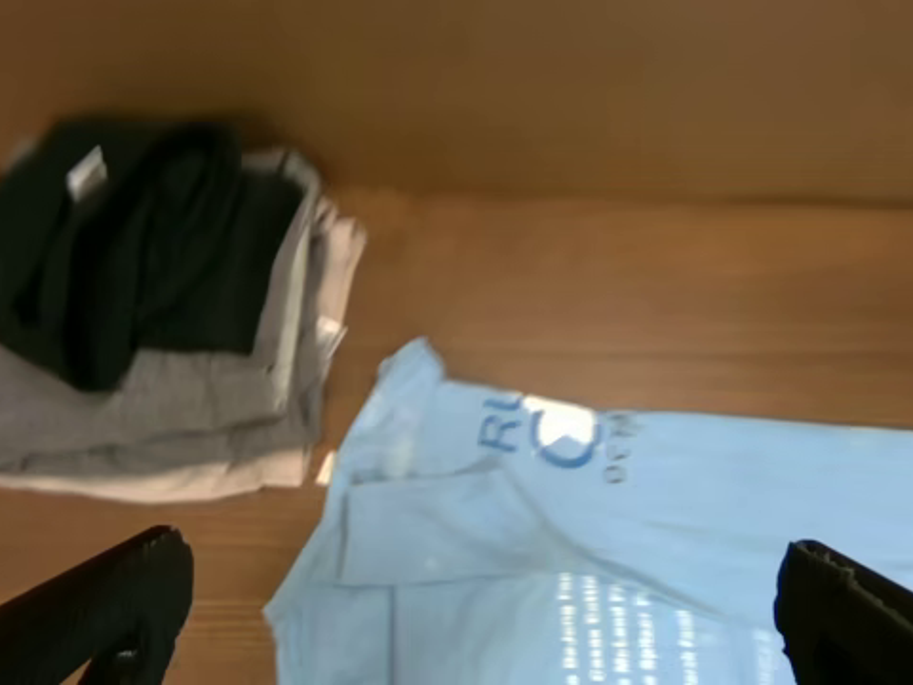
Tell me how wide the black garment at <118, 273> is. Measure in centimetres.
19.4
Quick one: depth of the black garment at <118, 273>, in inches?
16.1
